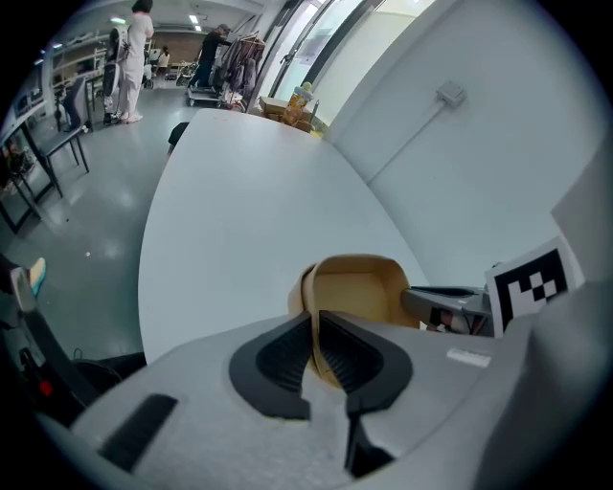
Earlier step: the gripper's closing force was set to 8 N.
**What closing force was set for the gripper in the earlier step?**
The closing force was set to 8 N.

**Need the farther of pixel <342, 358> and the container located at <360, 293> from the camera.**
container located at <360, 293>

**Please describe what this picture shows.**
A fisheye view shows a gripper with black fingers at an open tan box on a long white table, with people, chairs and a rack of clothes in the room beyond.

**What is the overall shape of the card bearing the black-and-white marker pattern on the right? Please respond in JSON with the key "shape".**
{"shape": "square"}

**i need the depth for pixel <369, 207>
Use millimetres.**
425

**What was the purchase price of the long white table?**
The price of the table cannot be determined from the photo.

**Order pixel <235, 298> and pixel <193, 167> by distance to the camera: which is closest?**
pixel <235, 298>

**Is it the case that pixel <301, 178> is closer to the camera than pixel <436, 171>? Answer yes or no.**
Yes

